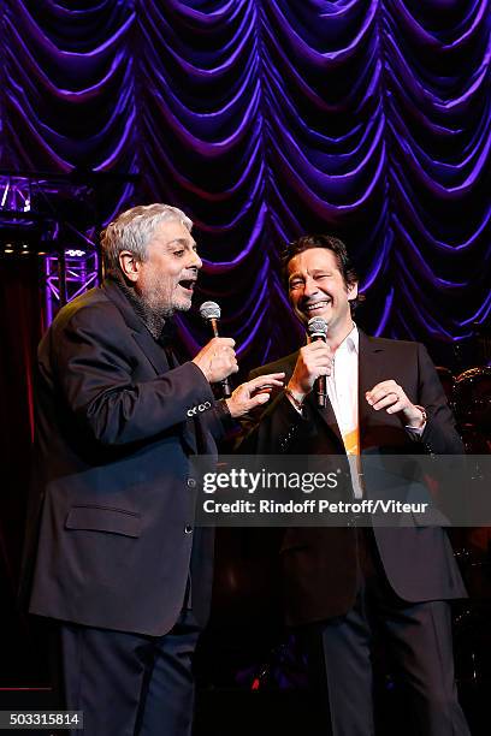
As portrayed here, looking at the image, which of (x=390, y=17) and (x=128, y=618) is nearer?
(x=128, y=618)

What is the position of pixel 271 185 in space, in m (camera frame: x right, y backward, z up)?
(0.16, -6.36, 1.16)

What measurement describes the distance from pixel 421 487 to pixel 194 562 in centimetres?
65

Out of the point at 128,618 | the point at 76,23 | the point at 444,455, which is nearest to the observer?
the point at 128,618

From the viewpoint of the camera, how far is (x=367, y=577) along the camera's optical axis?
2.56 m

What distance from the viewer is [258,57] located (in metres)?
6.41

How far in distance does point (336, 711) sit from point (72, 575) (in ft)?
2.60

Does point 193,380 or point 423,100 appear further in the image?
point 423,100

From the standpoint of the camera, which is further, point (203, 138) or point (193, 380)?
point (203, 138)

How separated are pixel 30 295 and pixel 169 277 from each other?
12.1 ft

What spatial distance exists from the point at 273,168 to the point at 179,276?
3.92 m

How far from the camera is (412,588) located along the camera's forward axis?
2.52 m

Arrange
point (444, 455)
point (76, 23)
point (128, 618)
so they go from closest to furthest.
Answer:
point (128, 618)
point (444, 455)
point (76, 23)

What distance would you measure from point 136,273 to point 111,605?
0.87 meters

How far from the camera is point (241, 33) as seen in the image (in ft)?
20.9

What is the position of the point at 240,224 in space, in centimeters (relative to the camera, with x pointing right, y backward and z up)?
(-3, -627, 90)

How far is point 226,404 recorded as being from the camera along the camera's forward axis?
2734mm

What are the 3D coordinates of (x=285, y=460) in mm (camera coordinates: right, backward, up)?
(110, -2727, -251)

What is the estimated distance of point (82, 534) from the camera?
2215mm

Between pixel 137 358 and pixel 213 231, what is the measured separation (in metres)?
3.83

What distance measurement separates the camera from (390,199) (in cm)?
653

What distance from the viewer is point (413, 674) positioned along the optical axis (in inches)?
98.6

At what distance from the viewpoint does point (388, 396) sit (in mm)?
2449
